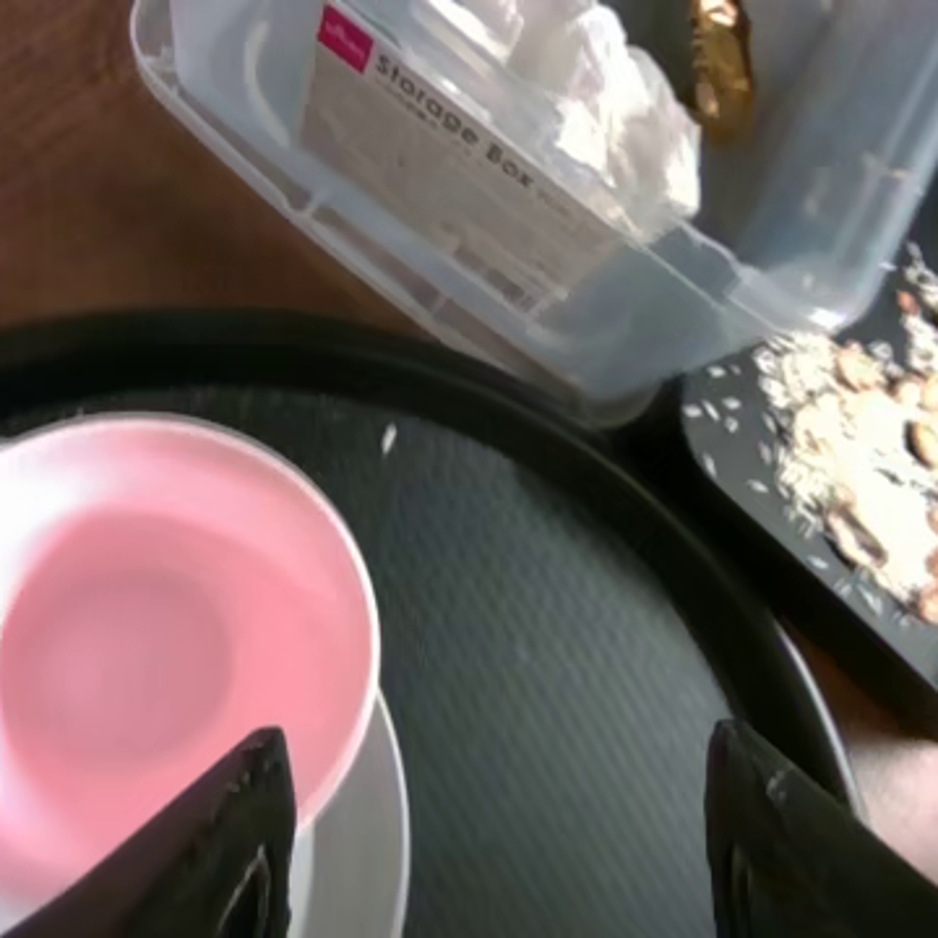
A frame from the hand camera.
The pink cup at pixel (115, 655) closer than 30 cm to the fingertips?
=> yep
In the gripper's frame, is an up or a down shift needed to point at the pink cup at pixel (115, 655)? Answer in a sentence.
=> To aim directly at the pink cup at pixel (115, 655), the end effector must shift, in its own frame, down.
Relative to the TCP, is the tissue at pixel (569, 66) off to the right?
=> yep
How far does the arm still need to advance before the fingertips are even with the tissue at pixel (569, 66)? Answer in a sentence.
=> Along the gripper's pointing direction, the tissue at pixel (569, 66) lies ahead of the fingertips by 20.6 cm.
